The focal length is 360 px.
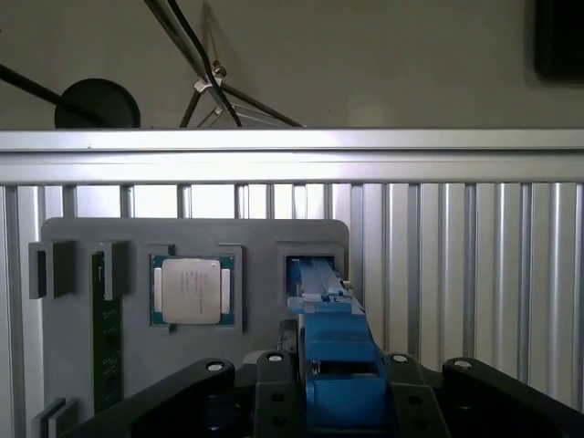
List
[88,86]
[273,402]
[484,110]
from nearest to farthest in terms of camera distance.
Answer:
[273,402] < [88,86] < [484,110]

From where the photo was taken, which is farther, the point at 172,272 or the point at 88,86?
the point at 88,86

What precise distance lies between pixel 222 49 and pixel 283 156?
3.083 feet

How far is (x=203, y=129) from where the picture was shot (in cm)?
24.4

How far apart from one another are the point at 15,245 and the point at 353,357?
254 millimetres

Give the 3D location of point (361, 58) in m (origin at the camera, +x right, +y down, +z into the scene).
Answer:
(0.206, -0.486, 1.057)

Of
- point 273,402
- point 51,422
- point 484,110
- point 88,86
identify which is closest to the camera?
point 273,402

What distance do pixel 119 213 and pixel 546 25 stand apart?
4.286ft

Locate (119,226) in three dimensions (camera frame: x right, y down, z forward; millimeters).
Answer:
(-116, 2, 241)

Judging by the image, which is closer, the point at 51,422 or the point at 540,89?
the point at 51,422

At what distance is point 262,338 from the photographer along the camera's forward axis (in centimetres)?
24.2

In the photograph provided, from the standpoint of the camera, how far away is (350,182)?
25.3 centimetres

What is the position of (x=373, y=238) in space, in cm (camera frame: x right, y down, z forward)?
(5.7, 1.0, 25.2)

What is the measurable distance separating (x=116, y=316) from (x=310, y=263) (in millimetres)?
134

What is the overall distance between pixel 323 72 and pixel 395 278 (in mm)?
931

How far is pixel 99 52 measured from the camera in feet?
3.38

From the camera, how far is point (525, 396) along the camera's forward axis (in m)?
0.09

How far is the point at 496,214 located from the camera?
255 millimetres

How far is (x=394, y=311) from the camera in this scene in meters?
0.25

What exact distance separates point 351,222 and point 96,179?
179mm

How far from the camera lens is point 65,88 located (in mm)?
1025

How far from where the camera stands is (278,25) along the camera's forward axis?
1.06 metres

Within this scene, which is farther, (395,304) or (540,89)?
(540,89)
